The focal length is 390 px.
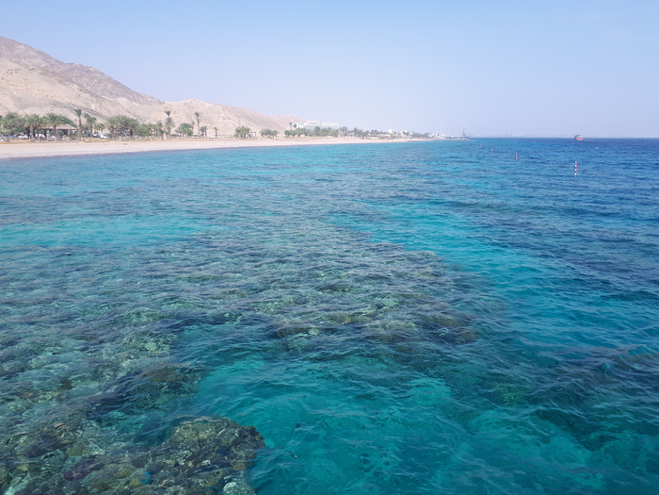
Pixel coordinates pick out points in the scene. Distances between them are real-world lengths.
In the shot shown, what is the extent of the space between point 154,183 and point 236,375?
4438cm

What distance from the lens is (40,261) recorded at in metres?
18.3

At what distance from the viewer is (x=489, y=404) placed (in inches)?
350

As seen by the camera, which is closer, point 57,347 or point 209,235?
point 57,347

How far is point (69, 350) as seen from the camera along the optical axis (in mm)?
10680

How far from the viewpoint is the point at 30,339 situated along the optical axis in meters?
11.2

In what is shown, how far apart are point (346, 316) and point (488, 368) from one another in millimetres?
4514

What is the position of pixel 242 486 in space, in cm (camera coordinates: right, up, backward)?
(-147, -401, -665)

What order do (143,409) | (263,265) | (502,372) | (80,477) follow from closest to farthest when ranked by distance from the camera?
(80,477) → (143,409) → (502,372) → (263,265)

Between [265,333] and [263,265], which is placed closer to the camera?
[265,333]

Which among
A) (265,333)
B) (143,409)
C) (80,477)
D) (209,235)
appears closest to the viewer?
(80,477)

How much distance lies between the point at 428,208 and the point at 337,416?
28328 mm

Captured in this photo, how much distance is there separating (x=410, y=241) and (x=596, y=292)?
972 cm

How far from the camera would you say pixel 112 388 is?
9141mm

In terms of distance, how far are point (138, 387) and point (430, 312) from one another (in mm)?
8838

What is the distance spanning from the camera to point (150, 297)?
46.8 feet

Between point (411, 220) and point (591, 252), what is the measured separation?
11.9 m

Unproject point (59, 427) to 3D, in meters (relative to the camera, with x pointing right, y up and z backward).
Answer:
(-5.34, -3.56, -7.81)

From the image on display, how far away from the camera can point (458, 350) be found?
11.0 m

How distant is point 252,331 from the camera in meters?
11.9

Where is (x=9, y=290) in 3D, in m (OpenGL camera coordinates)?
(-11.89, -1.61, -14.68)

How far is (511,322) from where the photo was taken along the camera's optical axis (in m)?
12.8

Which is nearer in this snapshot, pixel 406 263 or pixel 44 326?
pixel 44 326
